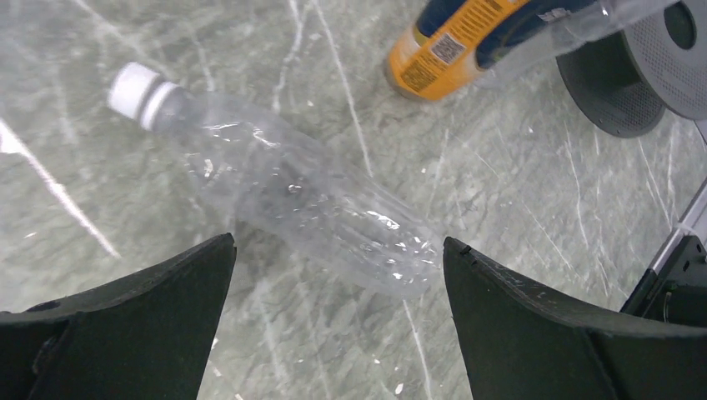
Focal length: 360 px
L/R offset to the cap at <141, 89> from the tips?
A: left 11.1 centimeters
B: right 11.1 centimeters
A
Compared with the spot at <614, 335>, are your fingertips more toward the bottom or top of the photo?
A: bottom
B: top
B
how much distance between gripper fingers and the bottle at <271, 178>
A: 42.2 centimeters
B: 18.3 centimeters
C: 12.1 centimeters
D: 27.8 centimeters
C
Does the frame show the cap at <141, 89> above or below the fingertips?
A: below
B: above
B
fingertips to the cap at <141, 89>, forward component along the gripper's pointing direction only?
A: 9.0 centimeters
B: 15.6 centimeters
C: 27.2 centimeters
A
